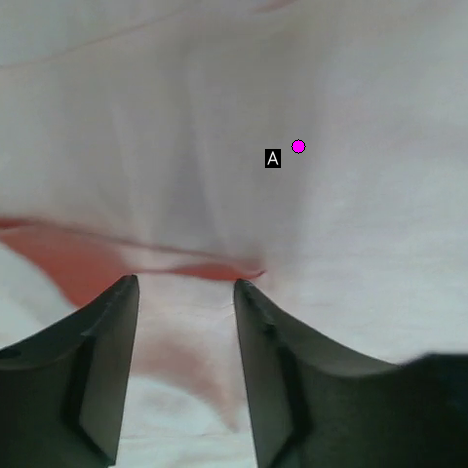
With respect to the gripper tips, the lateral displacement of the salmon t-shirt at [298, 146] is 4 cm to the right.
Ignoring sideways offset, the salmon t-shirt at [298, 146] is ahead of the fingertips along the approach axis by 3 cm.
